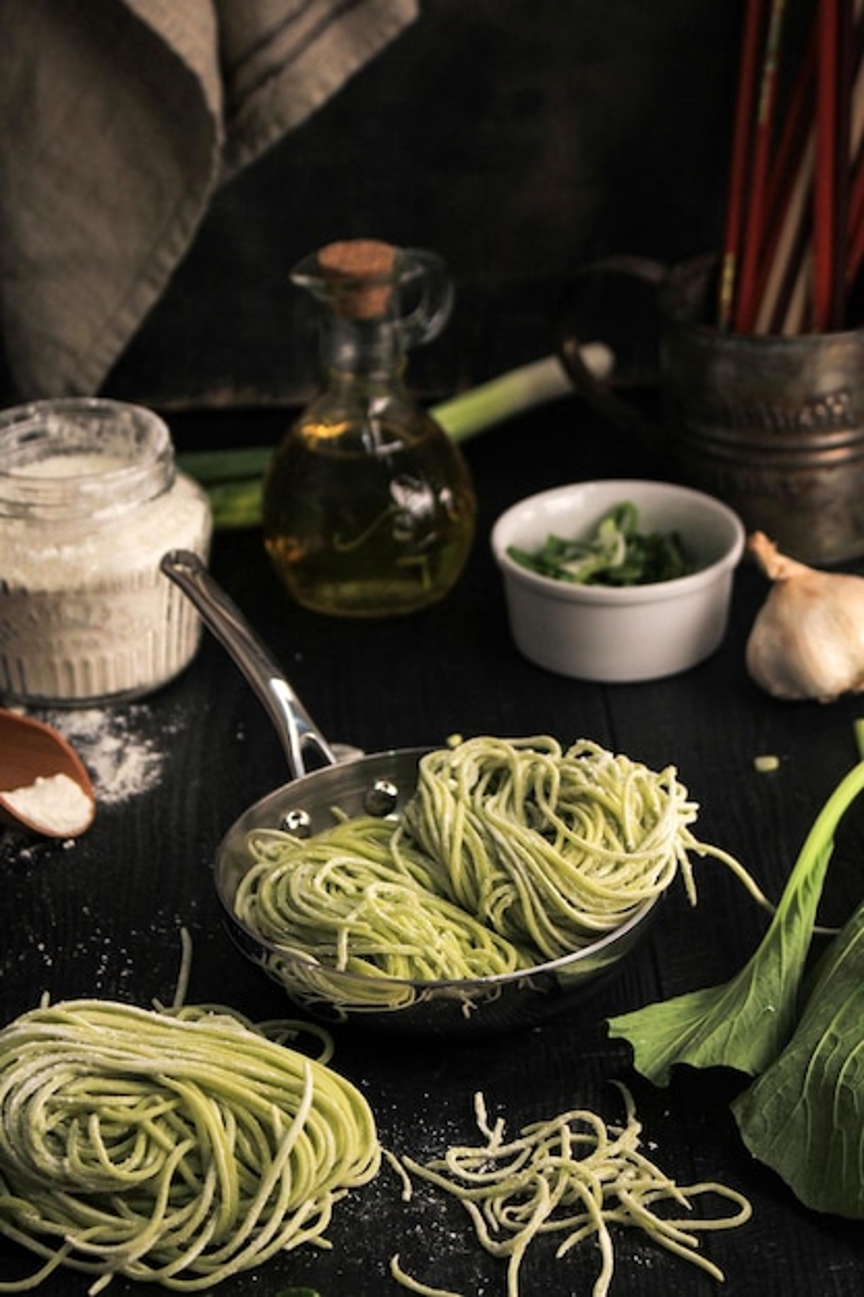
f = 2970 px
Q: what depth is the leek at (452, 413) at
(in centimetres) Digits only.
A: 126.5
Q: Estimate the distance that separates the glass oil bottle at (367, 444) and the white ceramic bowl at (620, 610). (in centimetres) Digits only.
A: 11.9
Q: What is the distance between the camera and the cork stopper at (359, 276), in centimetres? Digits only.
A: 110.2
